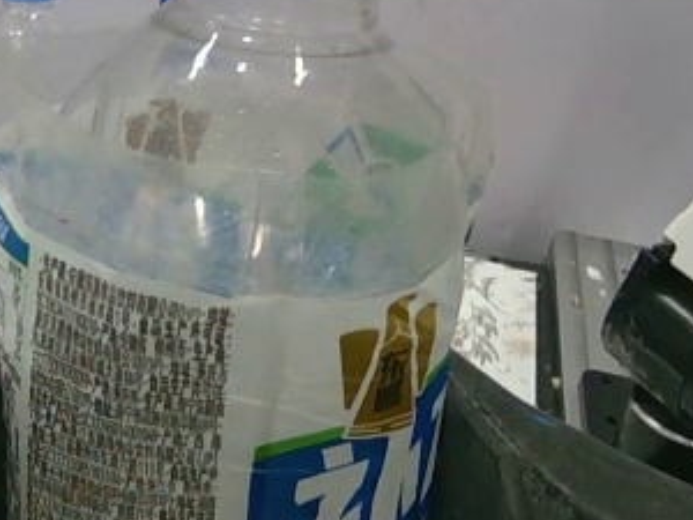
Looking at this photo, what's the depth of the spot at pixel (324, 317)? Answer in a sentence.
That's 9.5 cm.
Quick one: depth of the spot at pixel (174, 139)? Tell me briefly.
9.5 cm.
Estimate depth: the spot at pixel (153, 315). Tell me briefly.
Roughly 9.2 cm.
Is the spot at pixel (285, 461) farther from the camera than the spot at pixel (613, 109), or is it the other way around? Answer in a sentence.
The spot at pixel (613, 109), it's more distant.
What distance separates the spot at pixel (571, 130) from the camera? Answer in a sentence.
I'd say 74.3 cm.
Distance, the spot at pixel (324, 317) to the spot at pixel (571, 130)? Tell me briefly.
About 68.1 cm.
